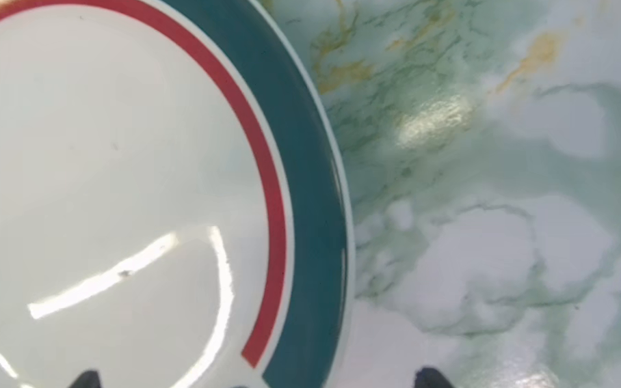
- the surface at column 388, row 213 depth from viewpoint: 14.5 centimeters
- the surface at column 109, row 316 depth estimate: 14.9 centimeters
- the surface at column 117, row 377 distance from viewpoint: 15.0 centimeters
